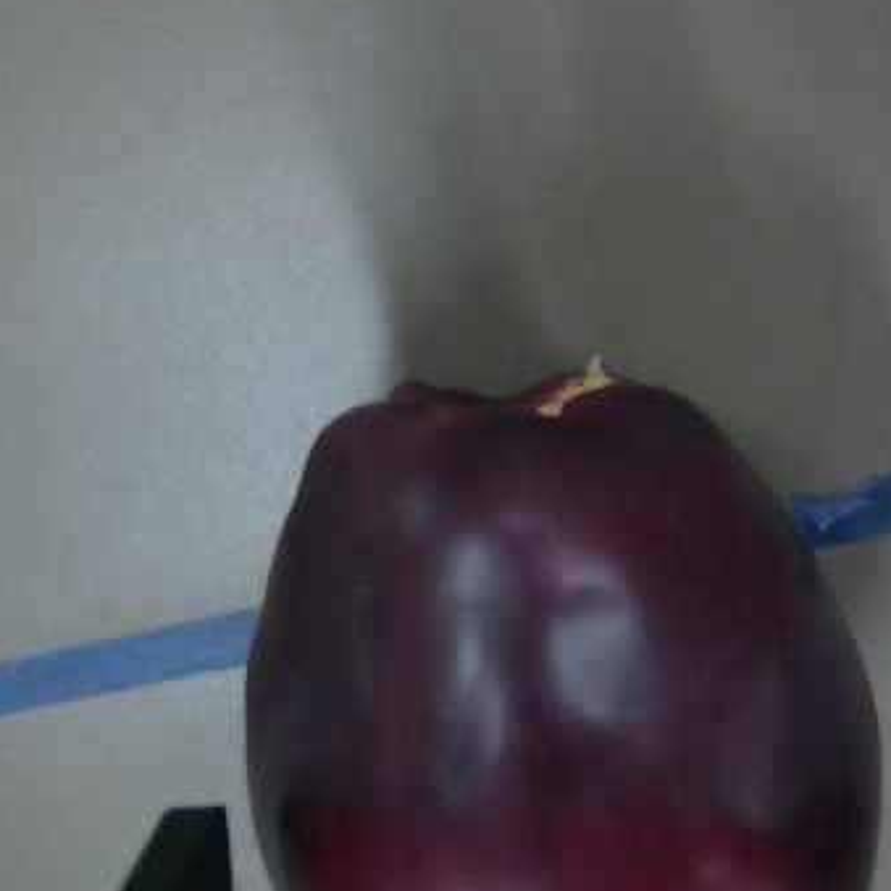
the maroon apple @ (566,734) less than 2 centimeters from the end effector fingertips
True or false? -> false
